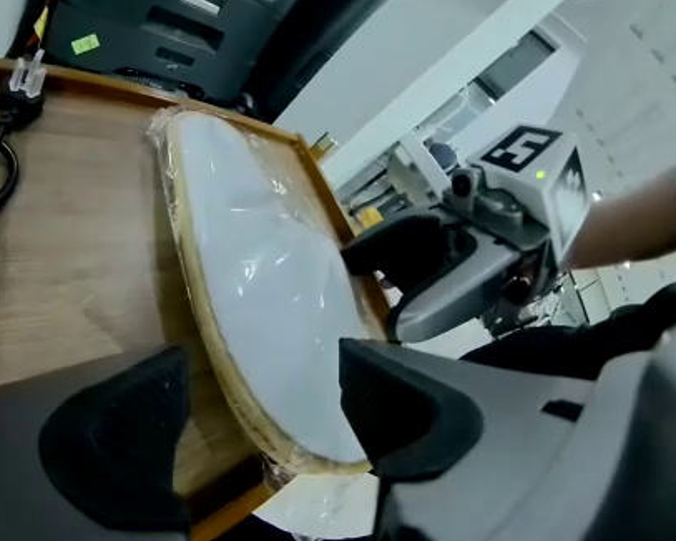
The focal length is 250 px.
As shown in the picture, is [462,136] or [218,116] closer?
[218,116]

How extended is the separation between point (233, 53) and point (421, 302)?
75.1 cm

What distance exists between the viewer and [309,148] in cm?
30.5

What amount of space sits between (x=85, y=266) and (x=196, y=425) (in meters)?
0.103

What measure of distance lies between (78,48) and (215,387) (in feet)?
2.296

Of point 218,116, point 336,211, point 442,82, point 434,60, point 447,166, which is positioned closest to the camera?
point 218,116

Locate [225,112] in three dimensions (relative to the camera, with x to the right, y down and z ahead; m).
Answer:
(-0.105, -0.157, 0.198)

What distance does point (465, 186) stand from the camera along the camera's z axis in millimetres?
193

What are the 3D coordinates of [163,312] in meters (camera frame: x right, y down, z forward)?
(-0.094, 0.027, 0.117)

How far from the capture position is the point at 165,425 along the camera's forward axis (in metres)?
0.065

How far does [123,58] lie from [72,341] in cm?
65.3

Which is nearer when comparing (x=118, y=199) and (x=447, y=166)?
(x=118, y=199)

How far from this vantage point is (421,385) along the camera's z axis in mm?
62

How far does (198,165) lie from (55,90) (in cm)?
13.1

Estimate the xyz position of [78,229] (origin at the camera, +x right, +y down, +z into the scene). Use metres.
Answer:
(-0.136, -0.017, 0.087)

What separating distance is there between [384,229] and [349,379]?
15.2 cm

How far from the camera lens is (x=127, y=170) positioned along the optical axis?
11.6cm

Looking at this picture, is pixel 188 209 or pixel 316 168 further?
pixel 316 168

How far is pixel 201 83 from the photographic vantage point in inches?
19.79

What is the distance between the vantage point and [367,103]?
0.547 m

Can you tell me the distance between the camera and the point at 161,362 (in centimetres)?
6.5

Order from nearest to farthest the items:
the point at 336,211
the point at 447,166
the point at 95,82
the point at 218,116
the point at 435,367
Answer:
the point at 435,367, the point at 95,82, the point at 218,116, the point at 336,211, the point at 447,166

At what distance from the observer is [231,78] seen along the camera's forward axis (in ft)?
1.835
